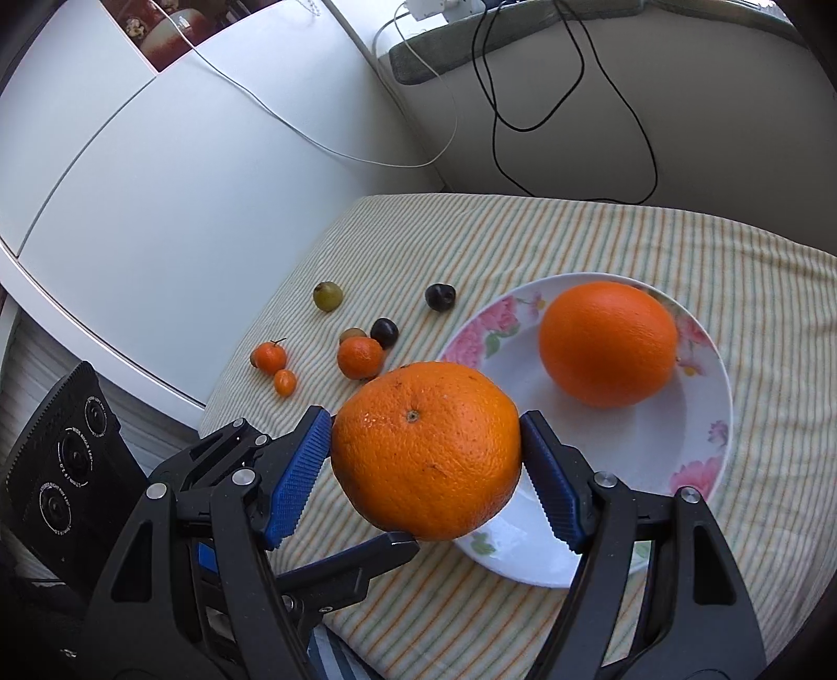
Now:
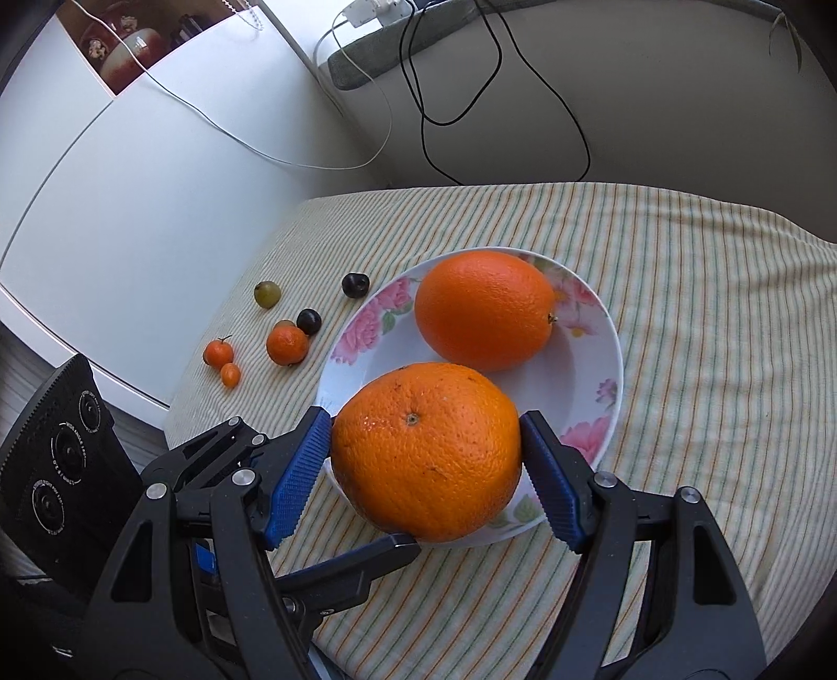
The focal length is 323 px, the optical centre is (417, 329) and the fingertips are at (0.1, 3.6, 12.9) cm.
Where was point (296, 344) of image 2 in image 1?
[374, 358]
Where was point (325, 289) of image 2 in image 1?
[400, 296]
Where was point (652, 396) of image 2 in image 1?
[740, 433]
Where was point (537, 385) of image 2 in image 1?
[648, 421]
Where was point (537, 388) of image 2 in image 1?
[648, 424]
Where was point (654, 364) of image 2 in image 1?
[743, 403]
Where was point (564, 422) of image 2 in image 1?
[676, 460]
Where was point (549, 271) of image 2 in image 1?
[665, 307]
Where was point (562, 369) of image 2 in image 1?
[673, 407]
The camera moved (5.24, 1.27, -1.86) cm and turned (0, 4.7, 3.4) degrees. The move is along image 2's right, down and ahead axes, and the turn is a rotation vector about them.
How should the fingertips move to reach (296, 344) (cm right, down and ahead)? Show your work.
Match in image 1: (374, 358)
Lens distortion: too large to triangulate
Depth by eye ≈ 27.1 cm
Right of the camera ≈ -10.7 cm
Down from the camera ≈ 1.4 cm
Offset = (right, down, depth) − fingertips = (-10.7, 1.4, 27.1) − (0.1, 3.6, 12.9) = (-10.8, -2.2, 14.2) cm
Between the fingers? no
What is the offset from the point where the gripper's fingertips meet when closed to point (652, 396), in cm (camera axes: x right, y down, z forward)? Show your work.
Match in image 1: (740, 433)
Lens distortion: too large to triangulate
Depth by eye ≈ 13.7 cm
Right of the camera ≈ 12.6 cm
Down from the camera ≈ 3.6 cm
Offset = (right, down, depth) − fingertips = (12.6, 3.6, 13.7) − (0.1, 3.6, 12.9) = (12.5, 0.0, 0.8) cm
Between the fingers? no
